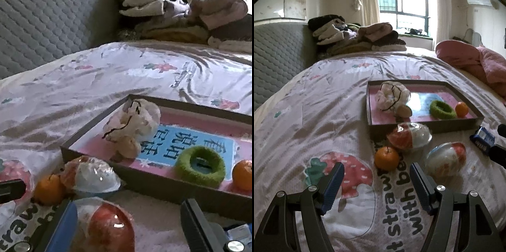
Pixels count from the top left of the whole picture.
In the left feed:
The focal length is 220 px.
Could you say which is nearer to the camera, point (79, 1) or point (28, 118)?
point (28, 118)

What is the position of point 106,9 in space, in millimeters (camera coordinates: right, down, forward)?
(-130, -768, 1294)

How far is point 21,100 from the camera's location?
0.523 m

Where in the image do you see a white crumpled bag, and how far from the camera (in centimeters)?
(132, 116), 31.8 centimeters

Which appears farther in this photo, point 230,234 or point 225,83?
point 225,83

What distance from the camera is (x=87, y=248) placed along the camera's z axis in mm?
164

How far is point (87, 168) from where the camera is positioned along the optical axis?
9.18 inches

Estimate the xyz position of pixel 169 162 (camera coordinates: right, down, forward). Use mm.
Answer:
(61, 51, 302)

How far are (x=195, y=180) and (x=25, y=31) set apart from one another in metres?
0.912

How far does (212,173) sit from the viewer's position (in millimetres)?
251

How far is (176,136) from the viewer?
0.363 meters

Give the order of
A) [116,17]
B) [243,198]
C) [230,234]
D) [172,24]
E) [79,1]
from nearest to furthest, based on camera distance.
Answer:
[230,234], [243,198], [79,1], [172,24], [116,17]

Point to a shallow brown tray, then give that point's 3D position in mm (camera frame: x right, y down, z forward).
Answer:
(169,188), at (49, 70, 235)

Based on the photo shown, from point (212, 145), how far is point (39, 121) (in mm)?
329

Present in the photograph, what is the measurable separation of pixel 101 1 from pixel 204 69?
0.937m

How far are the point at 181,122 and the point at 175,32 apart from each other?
3.478 ft

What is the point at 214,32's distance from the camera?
1132 millimetres

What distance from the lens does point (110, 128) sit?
13.67 inches

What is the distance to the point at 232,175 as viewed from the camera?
0.248 metres

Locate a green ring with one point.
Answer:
(201,165)

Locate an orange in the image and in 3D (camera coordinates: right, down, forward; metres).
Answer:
[247,175], at (0.146, 0.056, 0.229)
